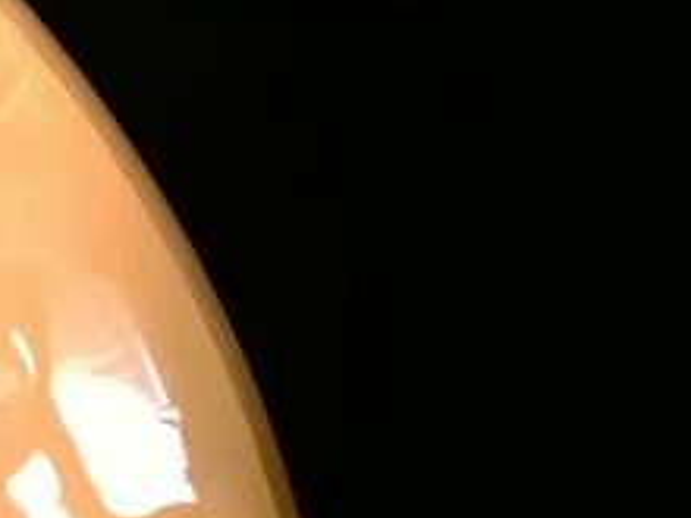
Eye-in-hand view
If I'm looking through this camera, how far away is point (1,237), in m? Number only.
0.102

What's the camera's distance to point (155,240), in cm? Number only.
10.0

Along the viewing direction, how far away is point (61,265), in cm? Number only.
10.1

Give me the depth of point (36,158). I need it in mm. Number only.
99

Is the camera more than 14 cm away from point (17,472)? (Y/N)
N

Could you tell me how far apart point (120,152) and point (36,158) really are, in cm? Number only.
0.9

